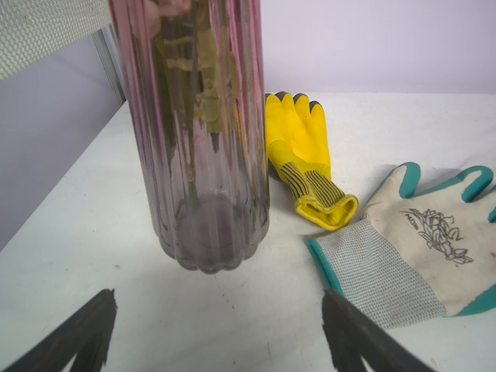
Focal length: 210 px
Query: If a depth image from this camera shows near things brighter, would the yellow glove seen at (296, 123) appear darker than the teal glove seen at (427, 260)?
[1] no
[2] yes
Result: [2]
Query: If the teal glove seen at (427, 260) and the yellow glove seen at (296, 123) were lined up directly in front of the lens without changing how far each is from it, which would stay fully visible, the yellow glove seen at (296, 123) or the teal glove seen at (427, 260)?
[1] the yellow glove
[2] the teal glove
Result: [2]
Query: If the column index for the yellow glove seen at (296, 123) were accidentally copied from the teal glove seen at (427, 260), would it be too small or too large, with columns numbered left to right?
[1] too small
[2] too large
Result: [2]
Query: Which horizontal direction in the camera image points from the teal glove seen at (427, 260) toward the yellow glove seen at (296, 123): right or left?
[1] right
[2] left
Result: [2]
